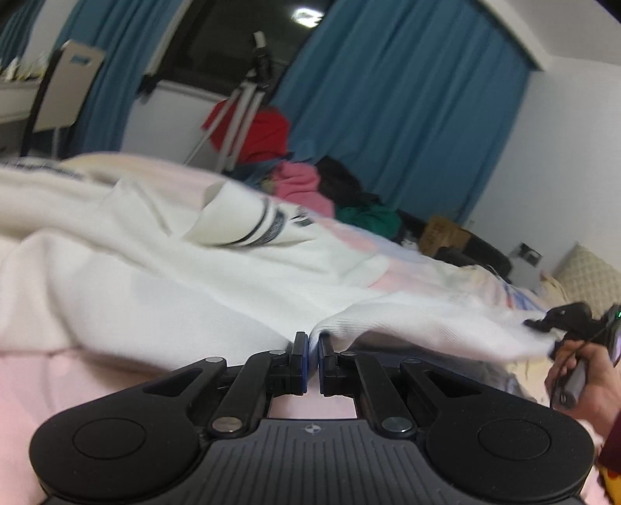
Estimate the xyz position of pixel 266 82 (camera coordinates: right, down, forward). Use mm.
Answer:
(-197, -818, 1064)

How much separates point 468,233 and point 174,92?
204.0 cm

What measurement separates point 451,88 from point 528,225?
1.059 m

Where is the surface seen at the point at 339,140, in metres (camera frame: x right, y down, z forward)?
(0.167, -0.786, 1.639)

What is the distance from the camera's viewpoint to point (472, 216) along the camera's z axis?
2060 mm

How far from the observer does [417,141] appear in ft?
5.670

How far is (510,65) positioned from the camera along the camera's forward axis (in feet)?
4.797

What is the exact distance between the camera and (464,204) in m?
2.050

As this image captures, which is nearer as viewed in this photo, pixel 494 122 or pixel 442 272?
pixel 442 272

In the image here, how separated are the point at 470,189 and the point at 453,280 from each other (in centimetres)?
168.2

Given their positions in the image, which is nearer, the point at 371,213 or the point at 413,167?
the point at 371,213

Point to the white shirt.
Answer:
(163, 280)

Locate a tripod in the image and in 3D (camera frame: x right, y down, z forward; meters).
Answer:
[241, 113], at (-0.271, -0.603, 0.977)

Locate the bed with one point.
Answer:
(51,373)

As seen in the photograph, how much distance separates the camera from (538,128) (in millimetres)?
1476

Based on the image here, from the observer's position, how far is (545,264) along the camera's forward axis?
1.364 m

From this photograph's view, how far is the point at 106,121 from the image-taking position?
3.849 feet

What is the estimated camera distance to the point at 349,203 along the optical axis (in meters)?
1.444

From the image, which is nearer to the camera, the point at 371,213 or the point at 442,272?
the point at 442,272

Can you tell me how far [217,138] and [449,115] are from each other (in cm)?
153.5
